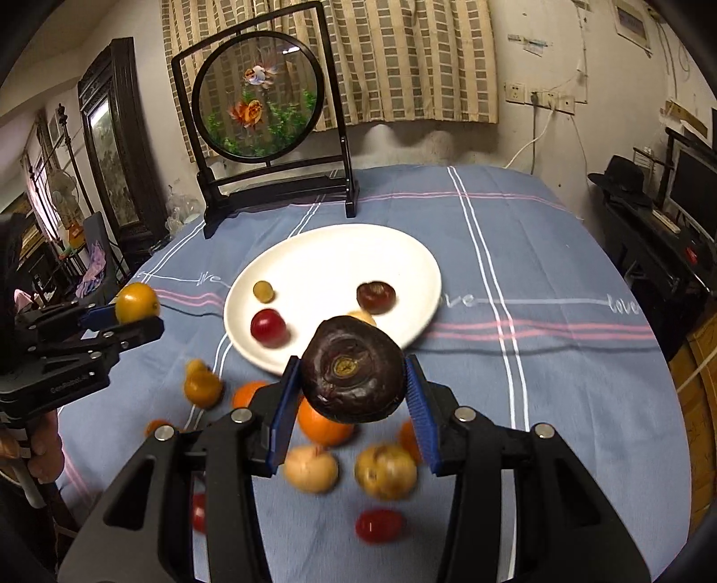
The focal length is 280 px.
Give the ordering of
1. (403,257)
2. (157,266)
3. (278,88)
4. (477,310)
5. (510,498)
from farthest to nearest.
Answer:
(157,266) → (278,88) → (403,257) → (477,310) → (510,498)

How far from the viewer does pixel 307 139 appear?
106.2 cm

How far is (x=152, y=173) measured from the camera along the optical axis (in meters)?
1.224

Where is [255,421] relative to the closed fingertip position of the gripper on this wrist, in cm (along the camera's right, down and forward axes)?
(-3.0, 0.1, -5.8)

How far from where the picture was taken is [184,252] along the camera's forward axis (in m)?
0.513

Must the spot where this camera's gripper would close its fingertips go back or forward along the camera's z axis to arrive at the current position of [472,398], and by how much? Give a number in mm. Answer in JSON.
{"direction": "forward", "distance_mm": 80}

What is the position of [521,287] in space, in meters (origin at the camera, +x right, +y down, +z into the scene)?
(0.198, -0.006, 0.286)

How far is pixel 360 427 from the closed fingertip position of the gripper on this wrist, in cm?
11.2

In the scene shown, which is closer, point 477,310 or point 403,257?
point 477,310

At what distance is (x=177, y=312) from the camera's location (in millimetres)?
363

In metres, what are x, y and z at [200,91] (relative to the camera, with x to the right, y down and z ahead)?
(-0.333, -0.436, 0.406)

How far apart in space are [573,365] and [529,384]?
54 mm

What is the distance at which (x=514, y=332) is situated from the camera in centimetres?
24.3

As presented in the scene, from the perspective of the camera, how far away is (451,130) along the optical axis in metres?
0.934

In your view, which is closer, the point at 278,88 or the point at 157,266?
the point at 278,88

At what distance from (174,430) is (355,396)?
0.066 metres

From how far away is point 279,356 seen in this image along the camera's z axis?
0.273m

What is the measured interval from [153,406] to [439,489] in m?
0.311

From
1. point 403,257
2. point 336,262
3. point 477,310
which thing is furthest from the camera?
point 336,262

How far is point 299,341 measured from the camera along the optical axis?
288 millimetres

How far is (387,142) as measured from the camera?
1030 millimetres

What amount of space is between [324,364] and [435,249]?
30.7 cm

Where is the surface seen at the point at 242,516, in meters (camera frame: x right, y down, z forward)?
(-0.023, 0.045, 0.038)

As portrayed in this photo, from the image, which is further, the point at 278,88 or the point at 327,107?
the point at 327,107

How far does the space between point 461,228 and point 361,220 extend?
0.597 ft

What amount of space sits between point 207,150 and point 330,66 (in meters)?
1.085

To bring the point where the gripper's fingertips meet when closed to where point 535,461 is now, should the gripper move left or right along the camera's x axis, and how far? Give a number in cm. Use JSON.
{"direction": "right", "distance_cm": 4.6}
